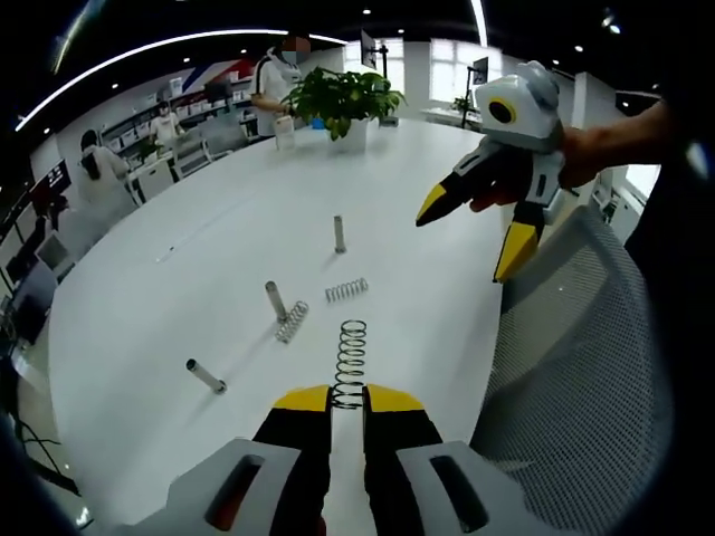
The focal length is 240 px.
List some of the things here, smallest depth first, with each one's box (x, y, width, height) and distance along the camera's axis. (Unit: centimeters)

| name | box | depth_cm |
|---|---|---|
| metal pin | [185, 360, 42, 34] | 19.2 |
| metal pin | [265, 281, 23, 43] | 25.8 |
| metal pin | [334, 216, 12, 37] | 34.4 |
| green potted plant | [284, 67, 120, 83] | 59.1 |
| gray mesh chair | [201, 113, 47, 48] | 170.7 |
| gray mesh chair | [172, 127, 39, 51] | 205.8 |
| green potted plant | [451, 97, 25, 17] | 271.2 |

